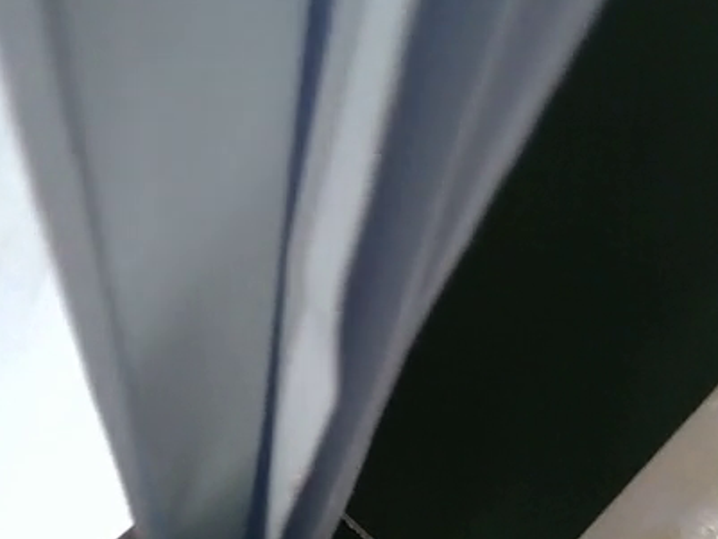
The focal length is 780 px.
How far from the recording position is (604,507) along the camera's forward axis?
161 millimetres

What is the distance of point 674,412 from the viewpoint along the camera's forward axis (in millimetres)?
157

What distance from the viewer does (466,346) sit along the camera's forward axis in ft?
0.555

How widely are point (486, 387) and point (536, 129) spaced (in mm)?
54

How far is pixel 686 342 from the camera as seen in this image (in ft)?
0.512

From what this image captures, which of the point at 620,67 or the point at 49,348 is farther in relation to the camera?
the point at 49,348

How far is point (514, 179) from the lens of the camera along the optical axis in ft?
0.543

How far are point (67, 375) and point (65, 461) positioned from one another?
0.024 meters

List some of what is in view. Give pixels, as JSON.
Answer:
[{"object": "sheets", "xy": [230, 165]}]

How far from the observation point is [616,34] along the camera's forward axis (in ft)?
0.522

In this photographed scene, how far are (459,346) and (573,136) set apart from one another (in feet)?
0.158

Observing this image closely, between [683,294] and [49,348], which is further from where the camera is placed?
[49,348]

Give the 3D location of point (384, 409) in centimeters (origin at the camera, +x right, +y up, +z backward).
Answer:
(0.5, -3.2, -17.5)

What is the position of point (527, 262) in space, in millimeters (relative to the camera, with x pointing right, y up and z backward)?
(34, 1, -165)

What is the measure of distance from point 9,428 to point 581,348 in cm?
15.2

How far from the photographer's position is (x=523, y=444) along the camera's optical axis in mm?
166

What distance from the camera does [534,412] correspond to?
0.165m
